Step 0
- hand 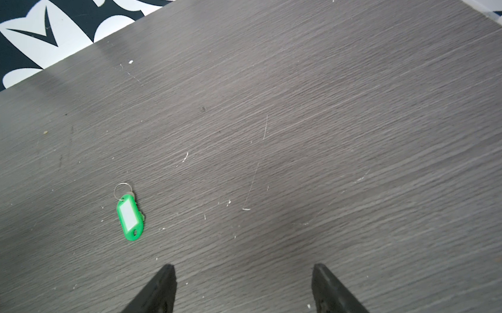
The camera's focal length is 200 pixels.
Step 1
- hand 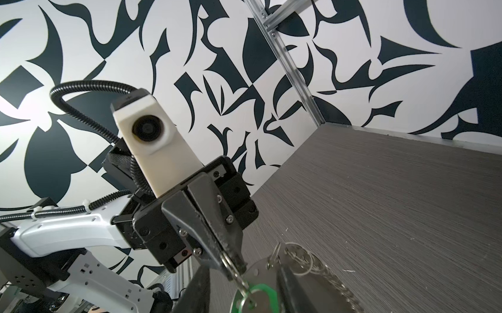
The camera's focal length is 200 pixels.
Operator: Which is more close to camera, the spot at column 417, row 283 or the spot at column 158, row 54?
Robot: spot at column 417, row 283
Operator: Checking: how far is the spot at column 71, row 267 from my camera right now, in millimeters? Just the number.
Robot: 350
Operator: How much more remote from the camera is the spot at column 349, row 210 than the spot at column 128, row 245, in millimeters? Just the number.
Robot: 190
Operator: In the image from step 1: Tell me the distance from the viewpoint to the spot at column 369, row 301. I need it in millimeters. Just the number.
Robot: 339
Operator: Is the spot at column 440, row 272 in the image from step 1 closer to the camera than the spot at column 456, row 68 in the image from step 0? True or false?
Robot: False
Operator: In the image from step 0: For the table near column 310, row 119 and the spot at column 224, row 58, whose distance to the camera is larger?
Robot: spot at column 224, row 58
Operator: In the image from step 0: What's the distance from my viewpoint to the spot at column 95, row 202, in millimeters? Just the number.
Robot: 221
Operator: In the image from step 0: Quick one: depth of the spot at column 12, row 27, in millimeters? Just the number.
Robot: 347
